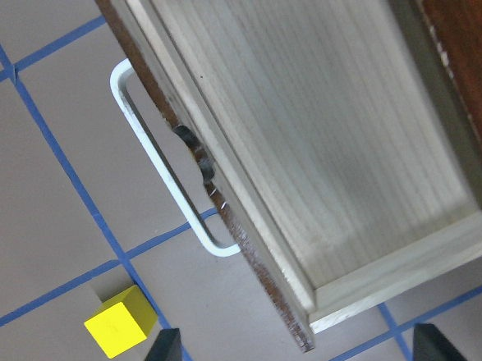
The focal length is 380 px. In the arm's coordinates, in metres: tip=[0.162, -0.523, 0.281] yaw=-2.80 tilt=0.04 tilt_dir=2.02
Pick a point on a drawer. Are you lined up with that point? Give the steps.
Drawer: at (329, 165)
Where the gripper would land: (280, 246)
Gap right in the picture ≈ 0.041 m
Gap up in the picture ≈ 0.062 m
Picture right, in the arm's axes = (cos(yaw), sin(yaw)) = (cos(-2.80), sin(-2.80)) = (-0.942, -0.335)
Picture up, in the arm's axes = (-sin(yaw), cos(yaw)) = (0.335, -0.942)
Move = gap right × picture right + gap up × picture up = 0.041 × (-0.942, -0.335) + 0.062 × (0.335, -0.942) = (-0.018, -0.072) m
Target = tip + move = (0.162, -0.523) + (-0.018, -0.072) = (0.144, -0.595) m
Distance to move = √((-0.018)² + (-0.072)²) = 0.074 m
Lined up (within 0.02 m)? 0.074 ≥ 0.02, so no
